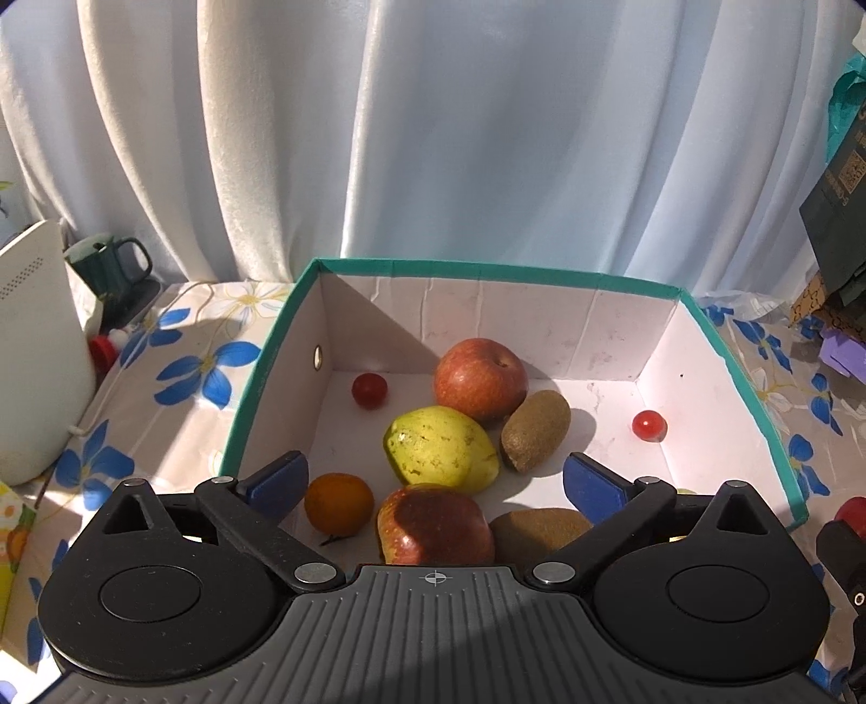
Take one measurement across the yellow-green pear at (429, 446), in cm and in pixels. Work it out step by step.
True size ~ 7.2 cm
Opposite edges: (383, 440), (498, 456)
Size in pixels = sqrt((498 - 383)**2 + (456 - 440)**2) = 116 px
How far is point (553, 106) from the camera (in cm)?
31.7
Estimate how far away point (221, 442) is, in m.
0.28
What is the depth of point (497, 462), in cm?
24.6
